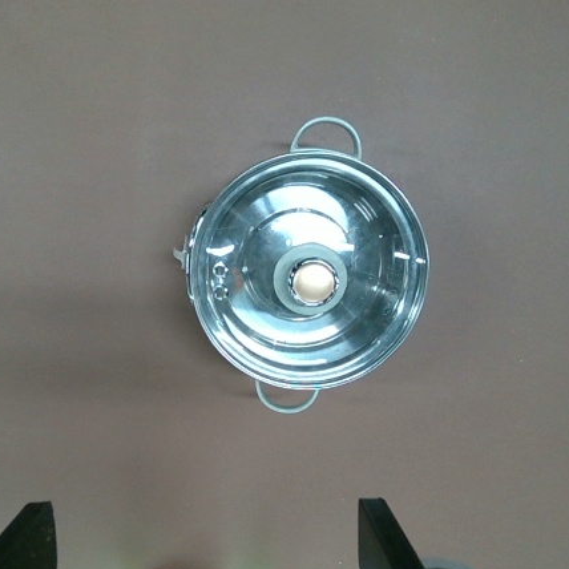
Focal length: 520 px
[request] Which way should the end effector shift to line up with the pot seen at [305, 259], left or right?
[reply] right
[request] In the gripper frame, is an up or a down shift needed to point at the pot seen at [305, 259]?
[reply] up
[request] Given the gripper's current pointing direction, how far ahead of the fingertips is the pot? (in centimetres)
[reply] 32.7
